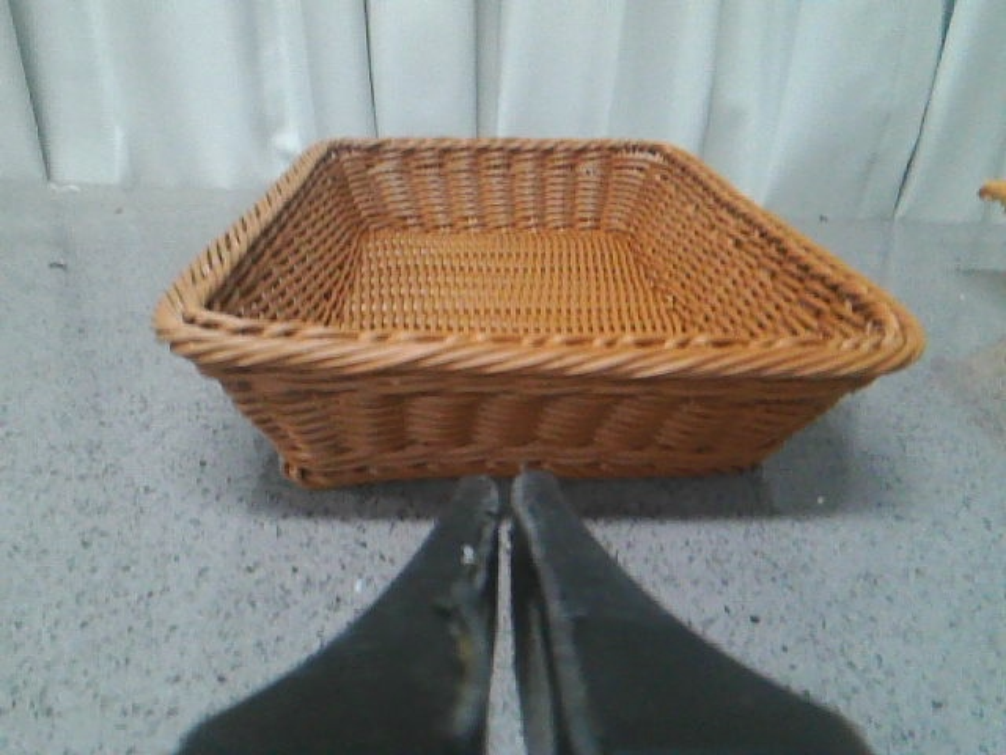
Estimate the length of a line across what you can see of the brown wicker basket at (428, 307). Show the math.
True size: about 24.1 cm
Edge pixels: (156, 319), (885, 294)
Size in pixels = sqrt((885 - 156)^2 + (319 - 294)^2) = 729 px
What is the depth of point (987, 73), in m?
0.591
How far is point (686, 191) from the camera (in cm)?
44.9
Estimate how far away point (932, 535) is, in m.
0.260
